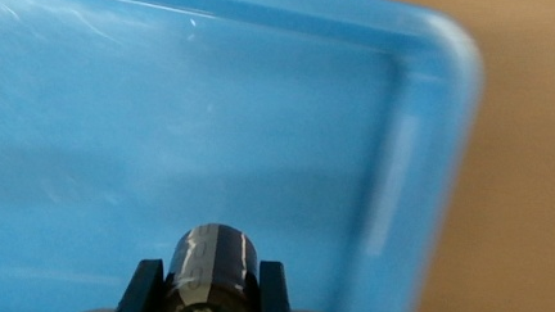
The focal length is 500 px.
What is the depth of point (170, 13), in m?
0.257
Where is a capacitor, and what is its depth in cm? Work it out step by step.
Location: (208, 310)
Edges: (163, 301), (258, 301)
Apparent size = 258 - 163 = 95 px
True size: about 2.5 cm
Distance from the camera = focal length * true size / apparent size = 500 * 2.5 / 95 = 13.2 cm
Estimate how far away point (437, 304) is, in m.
0.301
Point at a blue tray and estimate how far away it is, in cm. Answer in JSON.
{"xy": [52, 102], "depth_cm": 26.5}
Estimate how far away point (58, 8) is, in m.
0.254
